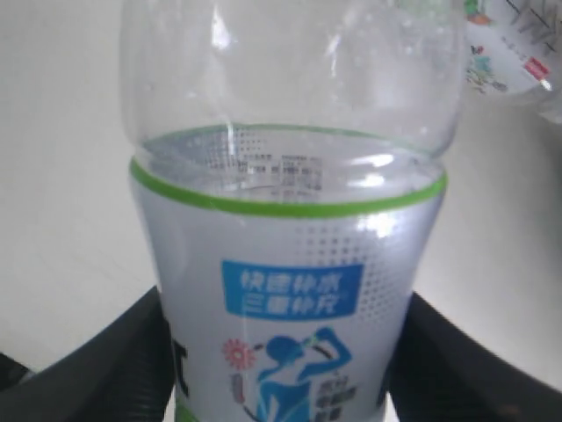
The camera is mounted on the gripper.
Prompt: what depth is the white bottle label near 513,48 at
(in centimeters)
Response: Approx. 24.9 centimeters.

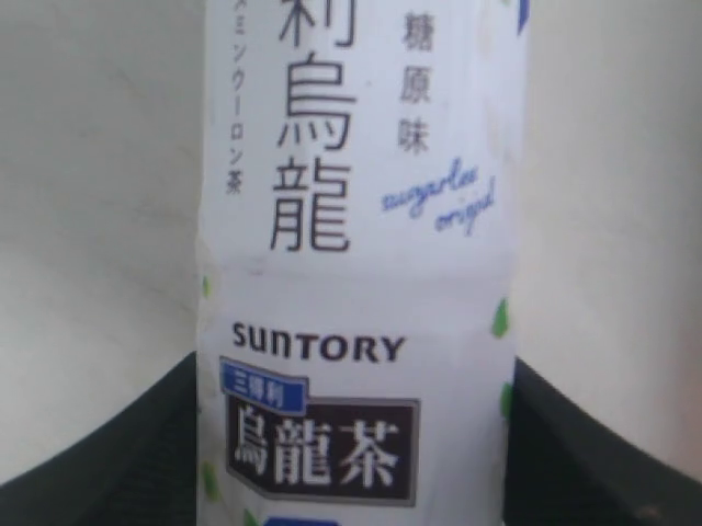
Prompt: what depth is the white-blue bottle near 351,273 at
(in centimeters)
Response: Approx. 7.8 centimeters.

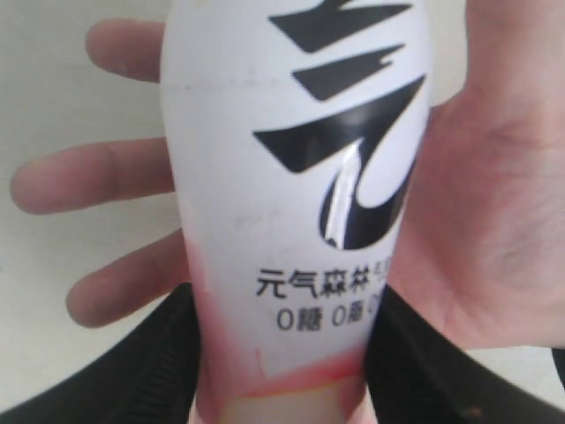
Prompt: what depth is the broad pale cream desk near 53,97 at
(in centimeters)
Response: Approx. 18.0 centimeters.

